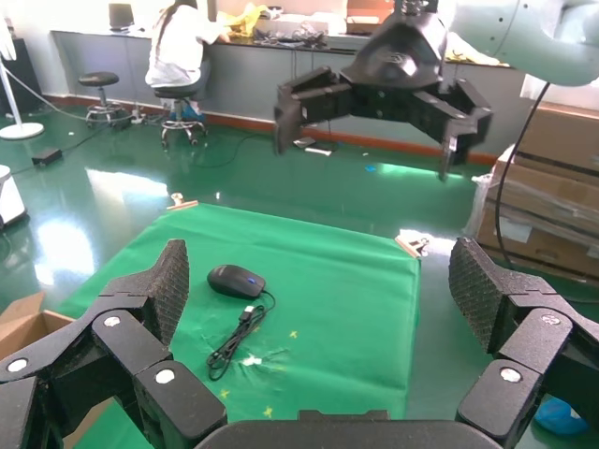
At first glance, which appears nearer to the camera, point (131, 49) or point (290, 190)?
point (290, 190)

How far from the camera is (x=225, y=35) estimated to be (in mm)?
3270

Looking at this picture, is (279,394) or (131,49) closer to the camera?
(279,394)

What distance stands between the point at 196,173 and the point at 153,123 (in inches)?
45.50

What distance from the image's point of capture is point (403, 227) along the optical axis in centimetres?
231.8

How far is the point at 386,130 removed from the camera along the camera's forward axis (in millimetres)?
3219

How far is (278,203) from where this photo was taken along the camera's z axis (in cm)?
253.4

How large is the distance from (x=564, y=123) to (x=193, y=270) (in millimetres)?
1601

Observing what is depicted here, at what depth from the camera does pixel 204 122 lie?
3.65 meters

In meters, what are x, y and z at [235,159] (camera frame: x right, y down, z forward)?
(-0.482, -0.486, 3.050)

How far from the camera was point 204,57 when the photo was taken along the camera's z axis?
3.33 metres

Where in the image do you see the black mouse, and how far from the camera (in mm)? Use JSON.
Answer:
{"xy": [236, 280], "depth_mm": 743}

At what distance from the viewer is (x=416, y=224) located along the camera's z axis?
234.4cm

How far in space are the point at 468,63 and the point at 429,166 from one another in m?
0.73

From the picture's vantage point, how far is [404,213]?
8.038ft

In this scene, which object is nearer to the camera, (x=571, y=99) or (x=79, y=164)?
(x=571, y=99)

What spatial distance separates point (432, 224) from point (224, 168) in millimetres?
1485

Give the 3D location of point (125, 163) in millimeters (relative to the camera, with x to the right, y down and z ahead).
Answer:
(-1272, -448, 2962)
